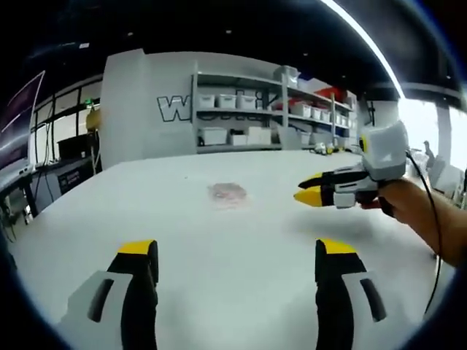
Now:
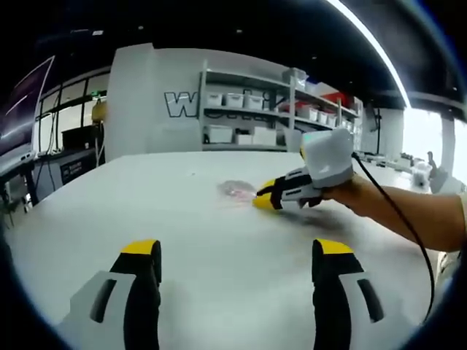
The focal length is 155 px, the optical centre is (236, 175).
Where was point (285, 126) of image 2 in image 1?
[279, 124]
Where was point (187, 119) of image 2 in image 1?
[180, 123]
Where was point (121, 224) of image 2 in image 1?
[119, 230]
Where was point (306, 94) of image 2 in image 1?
[298, 91]
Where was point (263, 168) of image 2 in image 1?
[258, 168]
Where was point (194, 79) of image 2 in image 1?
[186, 82]
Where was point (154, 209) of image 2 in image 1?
[151, 214]
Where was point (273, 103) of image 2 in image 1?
[266, 102]
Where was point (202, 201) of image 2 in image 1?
[197, 204]
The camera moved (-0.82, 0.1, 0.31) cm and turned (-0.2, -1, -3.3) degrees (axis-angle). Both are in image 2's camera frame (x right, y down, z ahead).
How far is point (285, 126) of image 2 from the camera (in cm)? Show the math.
Same point in image 1: (279, 124)
Lens distortion: small
Corrected for the turn = (279, 124) rotated by (0.2, 1, 3.3) degrees = (285, 126)
Shift in x = 285 − 285 = 0 px, too small to triangulate
Depth by eye ≈ 316.6 cm
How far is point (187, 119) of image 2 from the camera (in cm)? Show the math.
Same point in image 1: (180, 123)
Lens distortion: too large to triangulate
Depth by eye ≈ 254.1 cm
